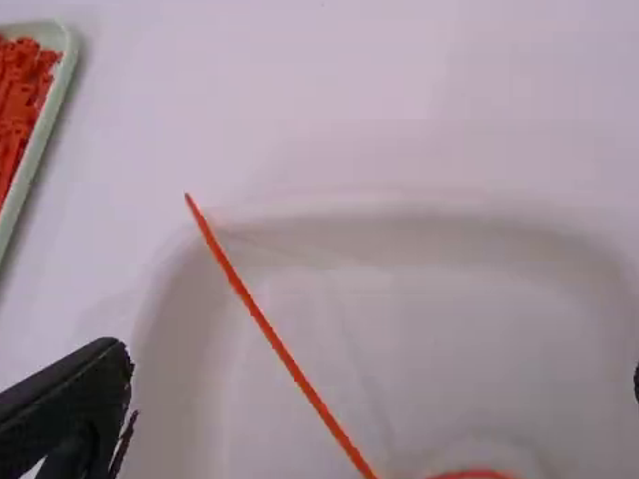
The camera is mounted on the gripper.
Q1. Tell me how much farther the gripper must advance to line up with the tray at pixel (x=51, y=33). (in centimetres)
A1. 27.1

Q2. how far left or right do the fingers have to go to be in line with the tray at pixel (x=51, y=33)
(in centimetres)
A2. left by 21.4

